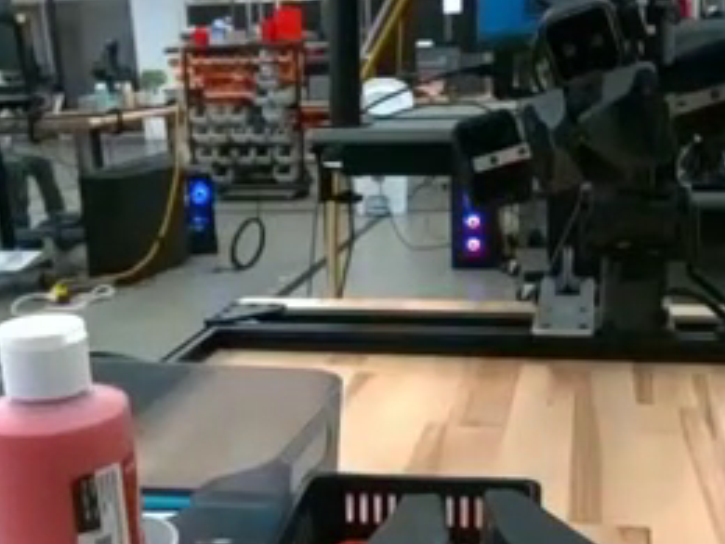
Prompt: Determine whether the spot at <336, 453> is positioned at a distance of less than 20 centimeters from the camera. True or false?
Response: false

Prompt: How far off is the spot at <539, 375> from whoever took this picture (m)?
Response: around 0.711 meters

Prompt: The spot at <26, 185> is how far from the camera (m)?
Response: around 5.170 meters

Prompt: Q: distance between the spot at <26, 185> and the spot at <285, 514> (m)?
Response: around 5.153 meters

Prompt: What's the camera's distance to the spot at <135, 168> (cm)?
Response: around 485.2 centimeters

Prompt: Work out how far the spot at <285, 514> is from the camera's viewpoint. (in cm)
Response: around 39.7 centimeters

